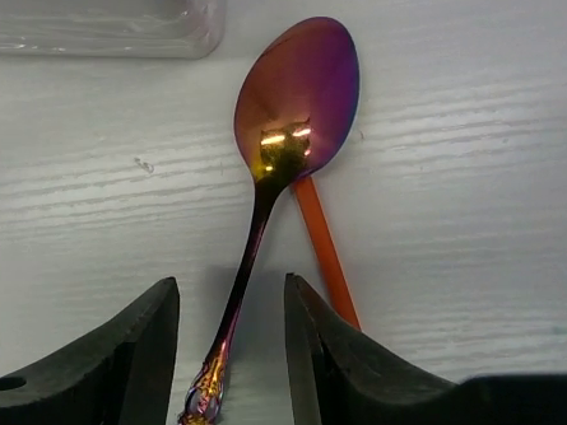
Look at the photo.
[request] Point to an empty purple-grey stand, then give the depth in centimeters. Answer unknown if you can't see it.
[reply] unknown
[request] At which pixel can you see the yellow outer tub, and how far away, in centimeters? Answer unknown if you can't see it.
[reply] unknown
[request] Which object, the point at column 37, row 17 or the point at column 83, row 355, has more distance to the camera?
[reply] point at column 37, row 17
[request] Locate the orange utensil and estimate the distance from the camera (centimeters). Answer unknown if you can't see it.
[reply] column 325, row 260, 16.0 centimeters
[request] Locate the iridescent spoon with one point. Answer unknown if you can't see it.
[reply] column 296, row 93
